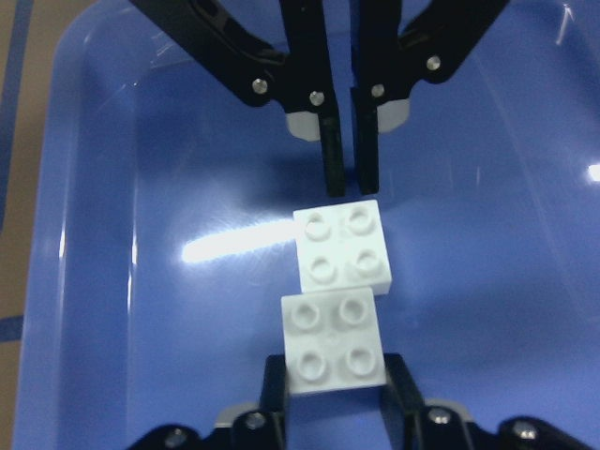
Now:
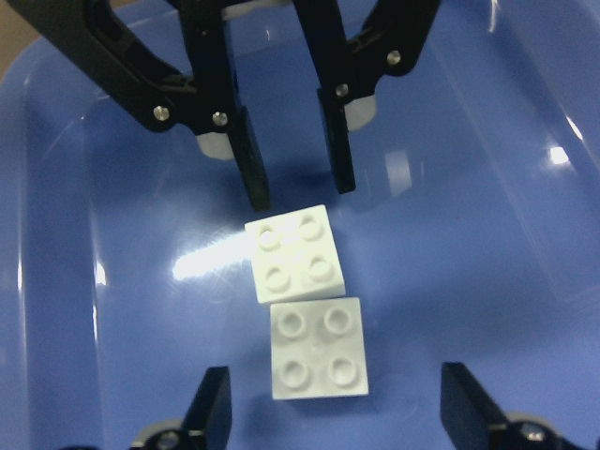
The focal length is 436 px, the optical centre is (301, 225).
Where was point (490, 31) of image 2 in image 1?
[557, 43]
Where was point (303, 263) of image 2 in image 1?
[351, 257]
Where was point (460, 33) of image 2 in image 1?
[530, 40]
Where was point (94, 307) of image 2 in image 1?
[129, 275]
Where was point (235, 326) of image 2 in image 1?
[271, 312]
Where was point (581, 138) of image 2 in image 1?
out of view
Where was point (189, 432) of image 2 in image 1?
on the gripper
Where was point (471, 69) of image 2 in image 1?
[537, 79]
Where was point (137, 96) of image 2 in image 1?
moved
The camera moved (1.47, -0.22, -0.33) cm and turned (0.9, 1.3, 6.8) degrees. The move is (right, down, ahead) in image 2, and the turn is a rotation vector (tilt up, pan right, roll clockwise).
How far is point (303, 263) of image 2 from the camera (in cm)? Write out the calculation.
In image 1: (351, 257)
Lens distortion: small
Corrected for the turn = (351, 257) rotated by (-0.9, -1.3, -6.8) degrees = (345, 258)
Shift in x = 345 - 303 = 42 px
Pixels from centre = 345 - 301 = 44 px
Depth = (focal length * move right - pixels from centre * move ahead) / shift = (436 * 1.47 - 44 * (-0.33)) / 42 = (640.92 - (-14.52)) / 42 = 655.44 / 42 = 15.6 cm
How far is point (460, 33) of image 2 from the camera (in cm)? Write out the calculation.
In image 1: (530, 40)
Lens distortion: small
Corrected for the turn = (530, 40) rotated by (-0.9, -1.3, -6.8) degrees = (493, 25)
Shift in x = 493 - 460 = 33 px
Pixels from centre = 493 - 301 = 192 px
Depth = (focal length * move right - pixels from centre * move ahead) / shift = (436 * 1.47 - 192 * (-0.33)) / 33 = (640.92 - (-63.36)) / 33 = 704.28 / 33 = 21.3 cm
